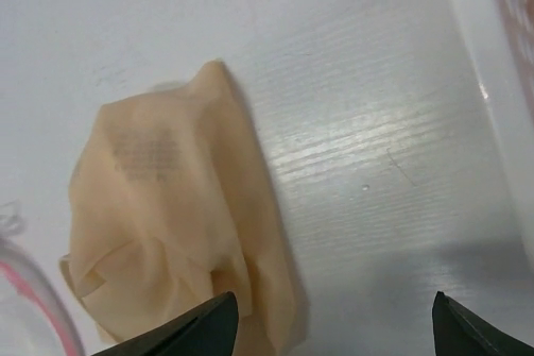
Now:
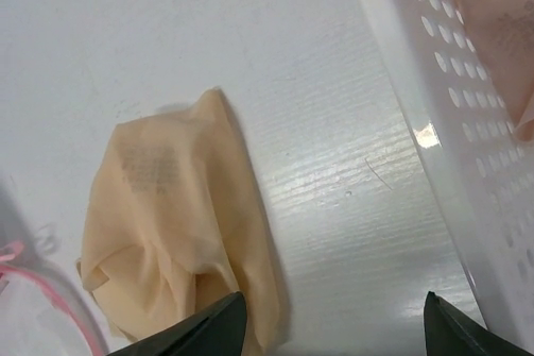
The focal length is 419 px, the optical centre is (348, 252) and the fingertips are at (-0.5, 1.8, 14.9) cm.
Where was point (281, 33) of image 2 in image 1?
[296, 1]
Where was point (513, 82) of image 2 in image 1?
out of view
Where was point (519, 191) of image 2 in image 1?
out of view
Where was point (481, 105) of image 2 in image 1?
out of view
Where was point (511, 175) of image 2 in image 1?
out of view
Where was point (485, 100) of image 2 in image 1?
out of view
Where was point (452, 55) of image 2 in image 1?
[526, 39]
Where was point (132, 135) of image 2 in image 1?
[122, 117]
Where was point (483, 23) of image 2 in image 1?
out of view
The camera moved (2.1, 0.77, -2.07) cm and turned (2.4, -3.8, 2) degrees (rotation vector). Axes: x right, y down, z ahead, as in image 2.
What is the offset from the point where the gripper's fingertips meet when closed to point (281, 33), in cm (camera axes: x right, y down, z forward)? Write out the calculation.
Match in image 1: (296, 1)
Lens distortion: small
With the camera's turn undone = (296, 1) rotated by (-2.4, 3.8, -2) degrees = (317, 27)
Shift in x = 317 - 281 = 36 px
Pixels from centre = 317 - 348 = -31 px
Depth = (focal length × move right - pixels from centre × move ahead) / shift = (419 × 2.1 - (-31) × (-2.07)) / 36 = (879.9 - 64.17) / 36 = 815.73 / 36 = 22.7 cm
Right of the camera = (x - centre x) × depth / focal length = (281 - 348) × 22.7 / 419 = -3.6 cm
Down from the camera = (y - centre y) × depth / focal length = (33 - 252) × 22.7 / 419 = -11.9 cm
From the fingertips = (right, down, depth) - fingertips = (-3.6, -11.9, 22.7) - (-0.5, 1.8, 14.9) = (-3.1, -13.7, 7.8) cm
Between the fingers? no
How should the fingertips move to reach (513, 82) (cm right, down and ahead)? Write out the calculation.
Match in image 1: out of view, so can't triangulate
Depth by eye ≈ 16.3 cm
Right of the camera = (x - centre x) × depth / focal length = (513 - 348) × 16.3 / 419 = 6.4 cm
Down from the camera = (y - centre y) × depth / focal length = (82 - 252) × 16.3 / 419 = -6.6 cm
From the fingertips = (right, down, depth) - fingertips = (6.4, -6.6, 16.3) - (-0.5, 1.8, 14.9) = (6.9, -8.4, 1.4) cm
Between the fingers? no
